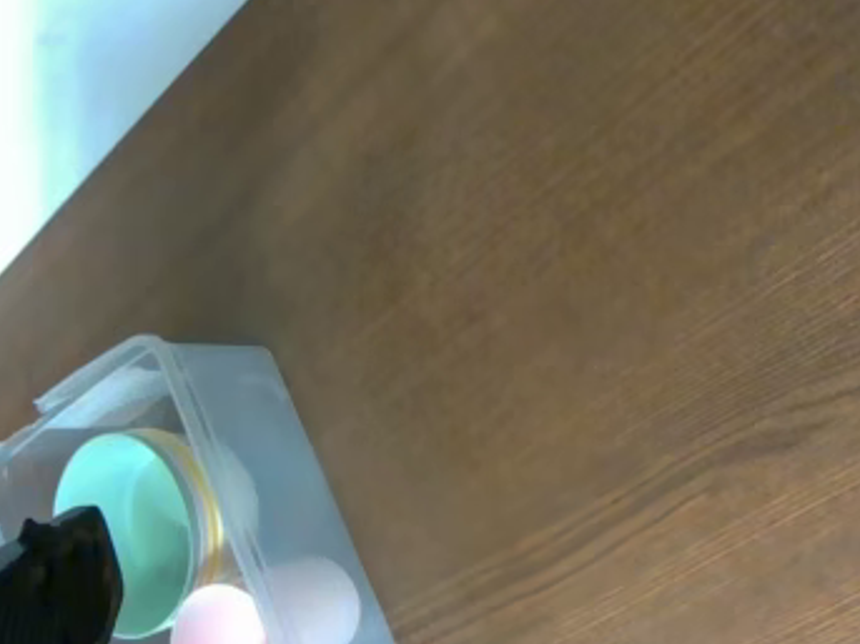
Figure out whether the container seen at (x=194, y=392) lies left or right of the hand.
left

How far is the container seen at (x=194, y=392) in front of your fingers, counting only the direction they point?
299 mm

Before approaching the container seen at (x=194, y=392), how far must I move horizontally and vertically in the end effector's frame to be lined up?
173 mm to the left and 182 mm down

